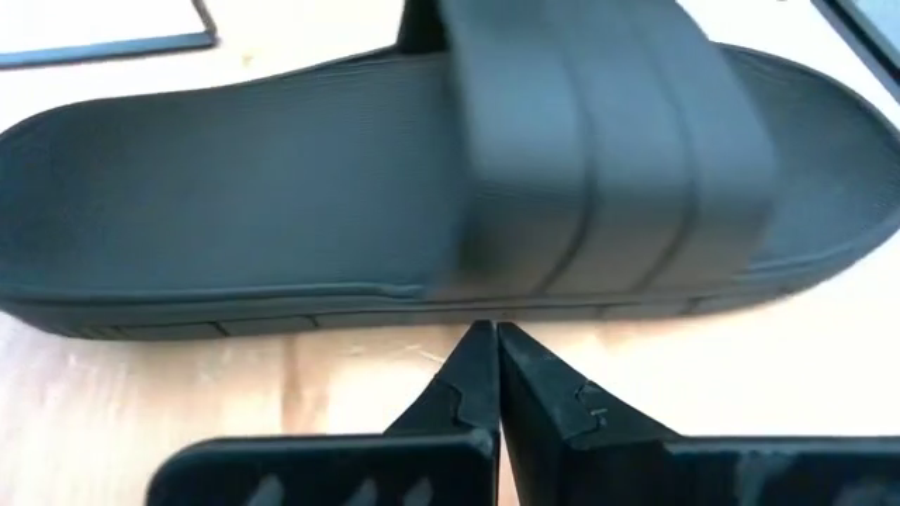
Measure the sideways offset of the black slide at (564, 162) from the jaws. Answer: 1.3 cm to the right.
I want to know how far the black slide at (564, 162) is from the camera. Answer: 9.7 cm.
From the gripper's perspective, how far above or below its aim is the black slide at (564, 162)? Answer: 4.1 cm up.
